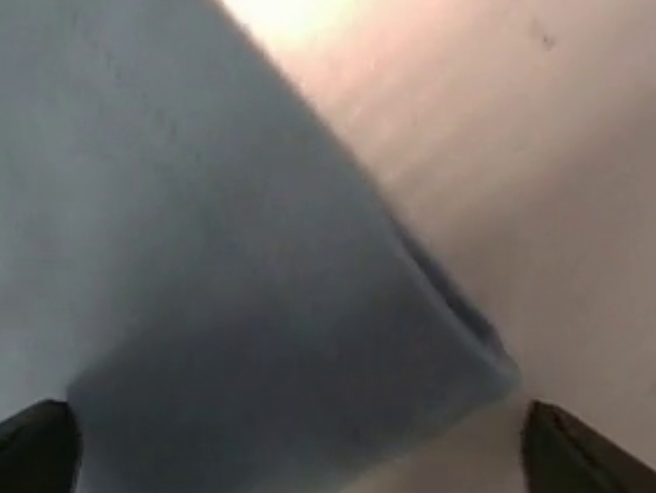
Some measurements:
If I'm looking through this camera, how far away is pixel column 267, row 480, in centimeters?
I'd say 15cm.
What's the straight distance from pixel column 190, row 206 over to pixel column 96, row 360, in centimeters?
Roughly 3cm.
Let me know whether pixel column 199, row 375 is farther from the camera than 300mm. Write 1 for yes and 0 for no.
0
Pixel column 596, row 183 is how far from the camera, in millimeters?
134mm, roughly.
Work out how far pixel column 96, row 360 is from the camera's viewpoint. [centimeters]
Approximately 15cm.
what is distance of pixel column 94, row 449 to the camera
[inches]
6in.
